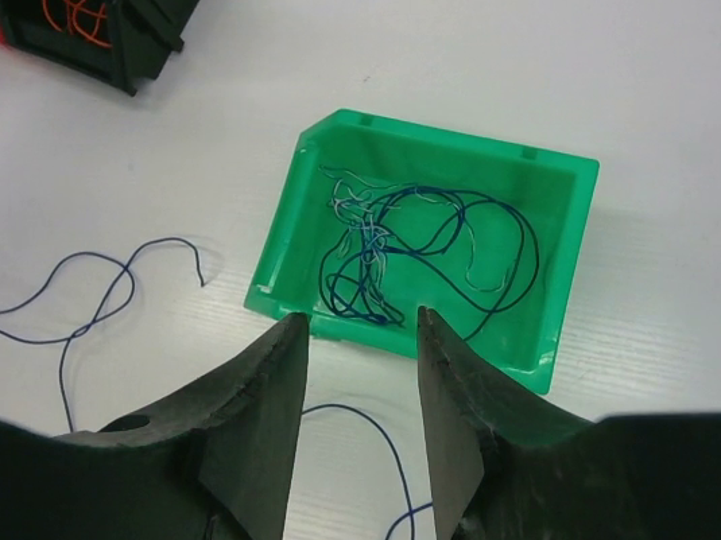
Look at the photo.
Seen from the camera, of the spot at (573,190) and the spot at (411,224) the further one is the spot at (411,224).
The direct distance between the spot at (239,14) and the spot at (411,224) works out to 22.3 centimetres.
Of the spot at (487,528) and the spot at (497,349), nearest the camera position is the spot at (487,528).
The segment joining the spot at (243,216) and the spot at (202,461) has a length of 32.7 centimetres.
